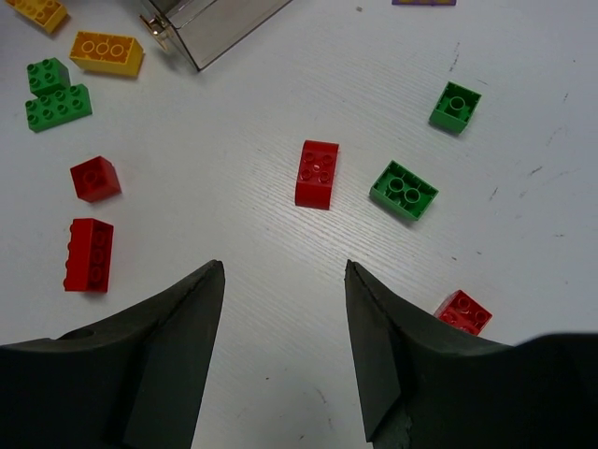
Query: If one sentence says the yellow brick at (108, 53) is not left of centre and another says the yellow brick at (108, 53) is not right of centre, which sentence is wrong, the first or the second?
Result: the first
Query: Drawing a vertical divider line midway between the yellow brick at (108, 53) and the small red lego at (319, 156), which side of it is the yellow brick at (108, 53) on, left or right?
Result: left
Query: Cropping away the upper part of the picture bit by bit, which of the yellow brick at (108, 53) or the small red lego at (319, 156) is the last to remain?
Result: the small red lego
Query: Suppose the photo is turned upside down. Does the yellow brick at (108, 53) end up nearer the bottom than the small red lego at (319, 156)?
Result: yes
